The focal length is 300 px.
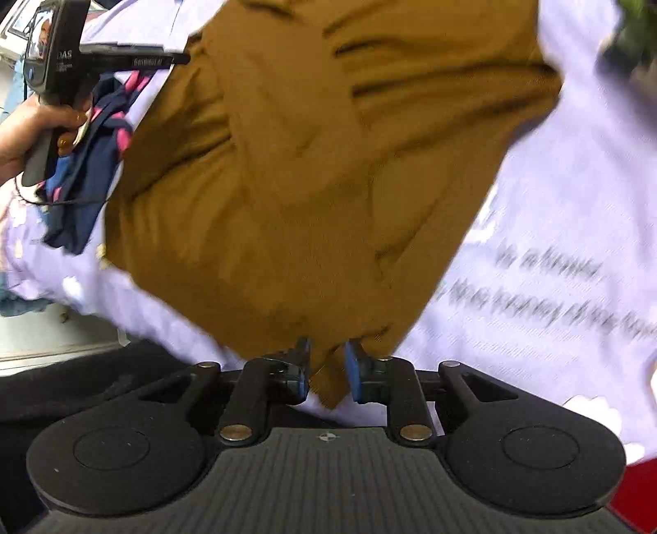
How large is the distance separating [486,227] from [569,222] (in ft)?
0.238

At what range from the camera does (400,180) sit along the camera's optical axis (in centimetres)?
21.9

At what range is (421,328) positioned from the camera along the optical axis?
231mm

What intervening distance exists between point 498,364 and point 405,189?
155 mm

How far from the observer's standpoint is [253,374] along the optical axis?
84 millimetres

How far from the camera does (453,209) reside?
0.214 metres

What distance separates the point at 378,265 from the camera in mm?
227

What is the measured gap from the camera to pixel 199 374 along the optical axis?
8.0 cm

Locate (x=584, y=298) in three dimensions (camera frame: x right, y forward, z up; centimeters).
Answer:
(20.2, 17.5, -2.0)

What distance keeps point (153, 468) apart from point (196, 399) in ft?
0.084

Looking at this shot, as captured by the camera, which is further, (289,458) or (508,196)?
(508,196)

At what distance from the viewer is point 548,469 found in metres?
0.037

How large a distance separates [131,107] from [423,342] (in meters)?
0.510

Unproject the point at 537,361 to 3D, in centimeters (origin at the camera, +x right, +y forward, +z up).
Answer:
(16.7, 19.2, -6.9)

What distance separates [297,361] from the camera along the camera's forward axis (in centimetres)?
10.1

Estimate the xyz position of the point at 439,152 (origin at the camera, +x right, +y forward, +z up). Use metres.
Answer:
(0.087, 0.211, 0.093)

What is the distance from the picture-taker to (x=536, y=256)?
0.193 metres

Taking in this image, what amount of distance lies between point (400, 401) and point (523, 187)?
20.7cm

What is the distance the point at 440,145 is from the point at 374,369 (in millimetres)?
188

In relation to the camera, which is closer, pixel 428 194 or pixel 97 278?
pixel 428 194

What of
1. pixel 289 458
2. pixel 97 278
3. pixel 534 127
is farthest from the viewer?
pixel 97 278

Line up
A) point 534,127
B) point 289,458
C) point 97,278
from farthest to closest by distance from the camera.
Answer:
point 97,278 > point 534,127 > point 289,458

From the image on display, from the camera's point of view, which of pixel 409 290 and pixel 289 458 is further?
pixel 409 290
